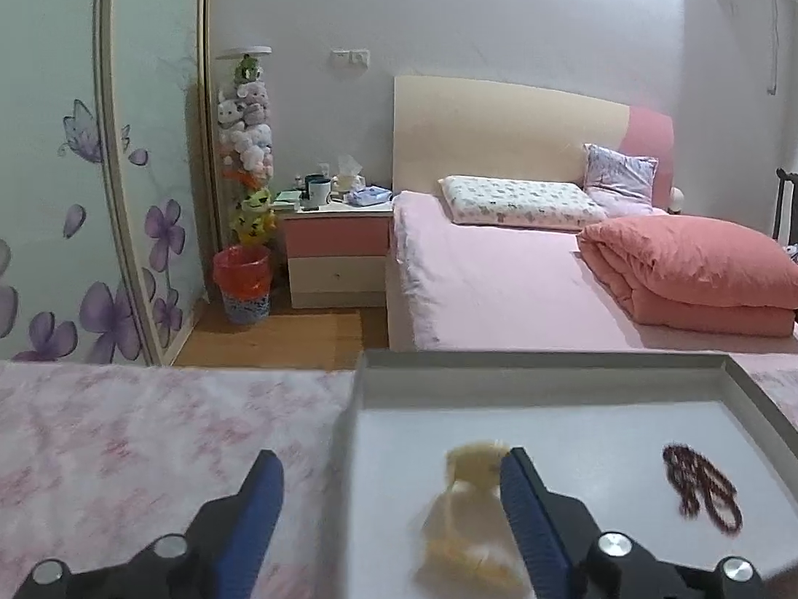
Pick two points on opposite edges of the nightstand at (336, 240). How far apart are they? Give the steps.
Actual span ≈ 45.2 cm
Opposite edges: (335, 202), (338, 306)
Span in pixels = √((338 - 335)² + (306 - 202)²) = 104 px
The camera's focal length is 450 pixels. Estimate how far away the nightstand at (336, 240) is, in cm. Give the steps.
Depth = focal length × actual span / span in pixels = 450 × 45.2 / 104 = 195.6 cm
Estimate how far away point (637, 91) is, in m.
1.745
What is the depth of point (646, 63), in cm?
166.4
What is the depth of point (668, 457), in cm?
25.7
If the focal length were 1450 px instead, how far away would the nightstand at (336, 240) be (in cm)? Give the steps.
Depth = focal length × actual span / span in pixels = 1450 × 45.2 / 104 = 630.2 cm
